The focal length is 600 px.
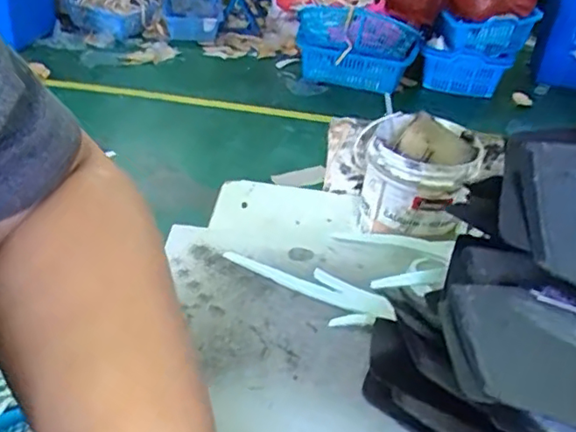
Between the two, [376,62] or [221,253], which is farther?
[376,62]

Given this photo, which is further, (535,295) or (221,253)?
(221,253)

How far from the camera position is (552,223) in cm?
28.5

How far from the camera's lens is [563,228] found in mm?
284

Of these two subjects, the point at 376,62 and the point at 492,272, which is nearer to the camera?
the point at 492,272

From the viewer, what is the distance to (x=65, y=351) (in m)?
0.222

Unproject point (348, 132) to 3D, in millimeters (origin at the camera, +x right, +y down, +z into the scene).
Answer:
(58, -80, 571)

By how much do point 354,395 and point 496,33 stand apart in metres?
2.416

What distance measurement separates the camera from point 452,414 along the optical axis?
32.8cm

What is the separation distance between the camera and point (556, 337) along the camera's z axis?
294mm

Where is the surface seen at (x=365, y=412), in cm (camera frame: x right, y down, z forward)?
(4.6, 11.8, 35.9)

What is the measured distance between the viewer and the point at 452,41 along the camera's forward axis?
251.6cm

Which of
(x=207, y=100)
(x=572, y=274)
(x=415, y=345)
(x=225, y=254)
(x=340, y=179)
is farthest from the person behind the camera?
(x=207, y=100)

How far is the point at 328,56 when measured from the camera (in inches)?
104.42

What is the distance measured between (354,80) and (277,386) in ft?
8.033

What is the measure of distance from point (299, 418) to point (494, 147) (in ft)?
1.121

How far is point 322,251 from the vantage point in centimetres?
48.0

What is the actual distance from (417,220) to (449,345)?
203 mm

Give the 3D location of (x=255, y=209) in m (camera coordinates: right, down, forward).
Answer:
(-0.032, -0.006, 0.580)

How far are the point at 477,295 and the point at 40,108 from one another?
0.231 metres

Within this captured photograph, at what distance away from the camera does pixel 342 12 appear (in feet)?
8.080

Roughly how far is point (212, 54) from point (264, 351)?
8.516ft

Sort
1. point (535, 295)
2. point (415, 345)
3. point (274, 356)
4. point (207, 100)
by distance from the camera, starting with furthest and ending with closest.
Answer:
point (207, 100), point (274, 356), point (415, 345), point (535, 295)
